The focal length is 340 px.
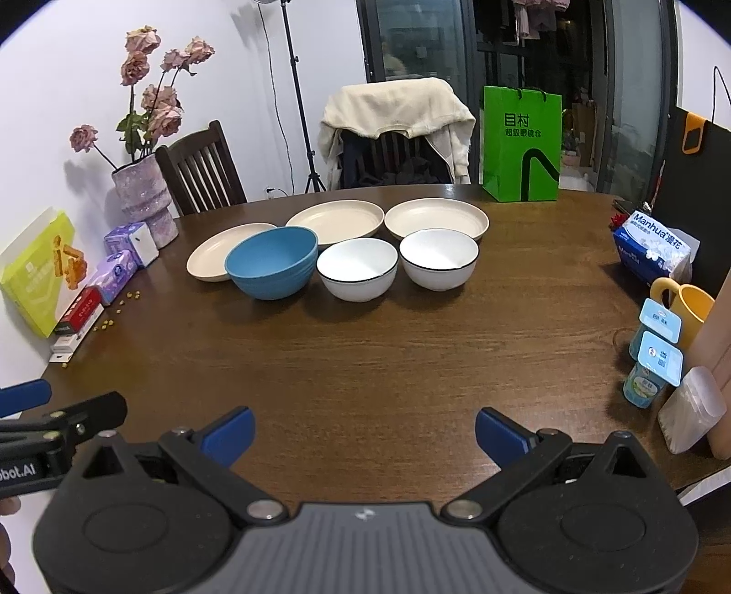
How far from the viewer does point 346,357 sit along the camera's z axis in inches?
16.90

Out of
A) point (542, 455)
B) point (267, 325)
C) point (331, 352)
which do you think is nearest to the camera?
point (542, 455)

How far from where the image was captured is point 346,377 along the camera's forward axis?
0.41 metres

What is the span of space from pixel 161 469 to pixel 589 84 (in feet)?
15.30

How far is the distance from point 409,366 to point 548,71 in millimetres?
4203

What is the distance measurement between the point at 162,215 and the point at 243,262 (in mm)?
421

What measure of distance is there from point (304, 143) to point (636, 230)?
71.10 inches

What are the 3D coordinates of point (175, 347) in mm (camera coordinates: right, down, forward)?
(-305, 27, 482)

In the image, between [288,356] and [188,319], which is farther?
[188,319]

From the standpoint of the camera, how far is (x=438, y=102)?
4.030ft

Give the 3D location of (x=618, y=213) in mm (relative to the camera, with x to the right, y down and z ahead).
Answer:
(662, -308, 673)

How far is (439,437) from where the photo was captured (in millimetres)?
335

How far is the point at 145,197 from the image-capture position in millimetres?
661

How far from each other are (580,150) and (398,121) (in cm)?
310.7

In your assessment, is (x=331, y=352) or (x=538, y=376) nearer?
(x=538, y=376)

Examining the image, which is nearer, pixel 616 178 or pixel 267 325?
pixel 267 325

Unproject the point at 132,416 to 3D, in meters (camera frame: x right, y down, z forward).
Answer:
(-0.330, 0.122, 0.387)

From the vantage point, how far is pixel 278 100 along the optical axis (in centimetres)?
155.7

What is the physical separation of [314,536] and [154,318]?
24.83 inches

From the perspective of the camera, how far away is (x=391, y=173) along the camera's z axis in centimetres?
144.1

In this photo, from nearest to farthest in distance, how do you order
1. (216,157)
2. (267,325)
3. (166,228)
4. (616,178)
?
(267,325), (166,228), (216,157), (616,178)

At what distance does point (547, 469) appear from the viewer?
2.70 inches

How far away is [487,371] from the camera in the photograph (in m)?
0.39
